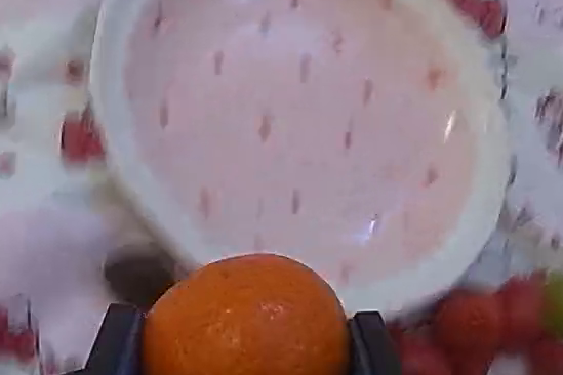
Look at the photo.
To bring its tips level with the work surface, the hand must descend 9.3 cm.
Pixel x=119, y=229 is 0.0 cm above the work surface.
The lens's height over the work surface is 22.2 cm.
